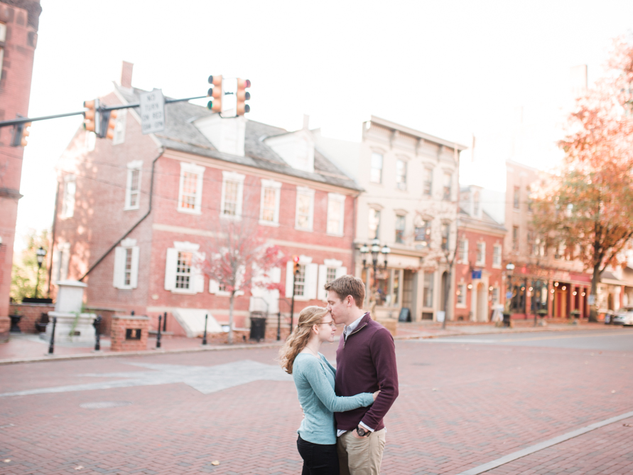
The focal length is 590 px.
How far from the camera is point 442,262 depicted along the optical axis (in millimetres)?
38993

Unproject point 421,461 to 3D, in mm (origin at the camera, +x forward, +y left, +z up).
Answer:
(6899, -1233, -2627)

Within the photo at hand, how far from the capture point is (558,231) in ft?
145

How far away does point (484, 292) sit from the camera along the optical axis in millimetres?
42464

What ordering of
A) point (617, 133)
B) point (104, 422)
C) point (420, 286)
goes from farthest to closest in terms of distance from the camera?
point (420, 286), point (617, 133), point (104, 422)

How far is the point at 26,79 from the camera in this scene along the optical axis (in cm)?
2043

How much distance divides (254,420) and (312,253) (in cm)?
2299

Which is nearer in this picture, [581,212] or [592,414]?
[592,414]

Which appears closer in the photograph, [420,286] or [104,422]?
[104,422]

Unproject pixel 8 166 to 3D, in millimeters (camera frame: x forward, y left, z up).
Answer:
(19968, 10317, 2396)

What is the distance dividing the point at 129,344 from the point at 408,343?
11233 mm

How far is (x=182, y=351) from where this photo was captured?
19.1 meters

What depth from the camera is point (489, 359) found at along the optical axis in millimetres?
17916

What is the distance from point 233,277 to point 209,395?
1112 cm

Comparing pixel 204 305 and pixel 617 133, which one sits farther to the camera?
pixel 204 305

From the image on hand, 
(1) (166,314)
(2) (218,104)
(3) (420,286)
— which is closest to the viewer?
(2) (218,104)

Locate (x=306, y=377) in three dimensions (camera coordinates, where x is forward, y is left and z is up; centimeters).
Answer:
(378, 6, -89)

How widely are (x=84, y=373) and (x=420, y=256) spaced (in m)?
26.7

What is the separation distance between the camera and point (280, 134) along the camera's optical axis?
32224 mm

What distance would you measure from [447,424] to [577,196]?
34.9m

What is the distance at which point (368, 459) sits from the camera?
3739mm

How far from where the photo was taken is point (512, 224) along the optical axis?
45.6 metres

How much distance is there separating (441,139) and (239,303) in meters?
18.7
